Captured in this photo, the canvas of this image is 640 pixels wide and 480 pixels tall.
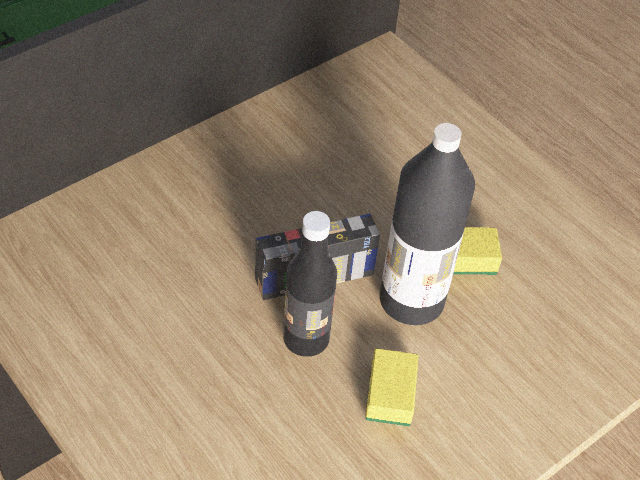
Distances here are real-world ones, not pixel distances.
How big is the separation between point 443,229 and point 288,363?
269 mm

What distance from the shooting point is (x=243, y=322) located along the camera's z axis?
136.4 cm

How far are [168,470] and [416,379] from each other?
31.6 cm

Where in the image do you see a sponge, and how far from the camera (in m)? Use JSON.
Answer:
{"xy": [392, 387], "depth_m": 1.276}

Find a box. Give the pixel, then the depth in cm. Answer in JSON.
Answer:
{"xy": [343, 246], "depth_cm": 135.2}

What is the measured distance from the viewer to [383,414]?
4.155 feet

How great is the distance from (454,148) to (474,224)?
344 millimetres

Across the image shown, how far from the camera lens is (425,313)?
1.359 m

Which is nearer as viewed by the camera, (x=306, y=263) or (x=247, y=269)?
(x=306, y=263)

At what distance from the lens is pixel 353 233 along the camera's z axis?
4.447 feet

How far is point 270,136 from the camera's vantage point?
5.183 ft

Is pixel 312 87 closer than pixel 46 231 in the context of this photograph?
No

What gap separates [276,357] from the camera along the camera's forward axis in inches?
52.48

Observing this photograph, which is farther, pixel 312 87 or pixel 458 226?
pixel 312 87

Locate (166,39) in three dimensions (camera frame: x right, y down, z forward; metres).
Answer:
(-0.208, -0.272, 1.426)

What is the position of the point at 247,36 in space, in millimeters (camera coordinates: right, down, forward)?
(-105, -296, 1529)

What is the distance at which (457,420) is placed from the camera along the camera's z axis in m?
1.291

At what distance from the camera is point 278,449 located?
4.106 feet

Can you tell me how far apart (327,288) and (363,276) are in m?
0.192
